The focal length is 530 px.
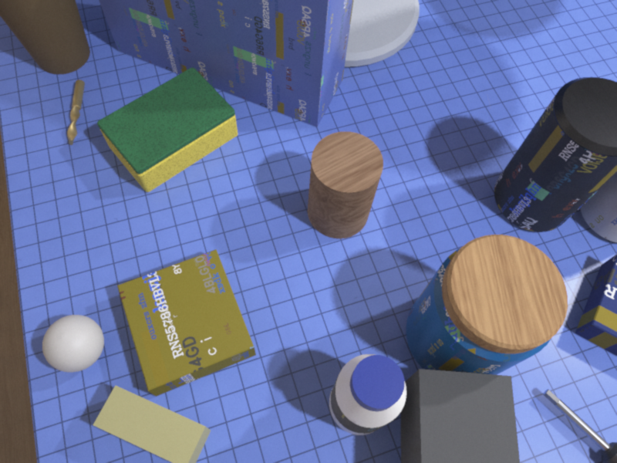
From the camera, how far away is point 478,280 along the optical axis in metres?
0.308

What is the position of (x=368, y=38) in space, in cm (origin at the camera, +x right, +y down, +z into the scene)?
(5.8, -18.7, 51.3)

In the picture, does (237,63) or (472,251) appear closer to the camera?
(472,251)

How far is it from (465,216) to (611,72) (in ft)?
0.779

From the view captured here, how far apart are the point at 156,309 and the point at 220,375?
0.067 m

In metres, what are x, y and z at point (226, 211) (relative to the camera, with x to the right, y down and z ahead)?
(-0.069, -0.017, 0.446)

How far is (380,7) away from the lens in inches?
20.96

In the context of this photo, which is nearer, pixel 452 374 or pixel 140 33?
pixel 452 374

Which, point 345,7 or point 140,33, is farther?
point 140,33

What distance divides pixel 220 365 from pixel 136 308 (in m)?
0.073

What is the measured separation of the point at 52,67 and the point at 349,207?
0.318m

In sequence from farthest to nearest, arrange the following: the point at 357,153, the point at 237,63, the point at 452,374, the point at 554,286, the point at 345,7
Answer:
the point at 237,63
the point at 345,7
the point at 357,153
the point at 452,374
the point at 554,286

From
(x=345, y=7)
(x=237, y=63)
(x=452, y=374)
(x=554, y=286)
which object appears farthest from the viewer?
(x=237, y=63)

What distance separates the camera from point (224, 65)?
0.467 metres

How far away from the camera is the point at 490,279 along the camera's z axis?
30.9 centimetres

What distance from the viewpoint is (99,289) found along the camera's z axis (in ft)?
1.351

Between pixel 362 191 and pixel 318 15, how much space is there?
129 mm

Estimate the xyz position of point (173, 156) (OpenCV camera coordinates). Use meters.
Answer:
(-0.111, -0.062, 0.435)

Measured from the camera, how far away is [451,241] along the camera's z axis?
1.449 feet

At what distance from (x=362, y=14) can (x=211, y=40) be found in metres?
0.168

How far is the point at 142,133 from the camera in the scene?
1.423 ft

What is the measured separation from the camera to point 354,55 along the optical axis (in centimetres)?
50.6

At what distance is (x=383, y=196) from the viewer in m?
0.458
